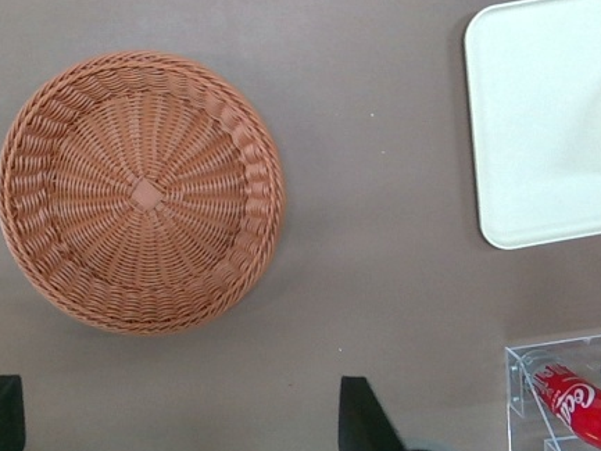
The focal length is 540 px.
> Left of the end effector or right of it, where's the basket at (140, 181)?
left
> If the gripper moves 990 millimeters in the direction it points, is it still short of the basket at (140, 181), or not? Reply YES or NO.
NO
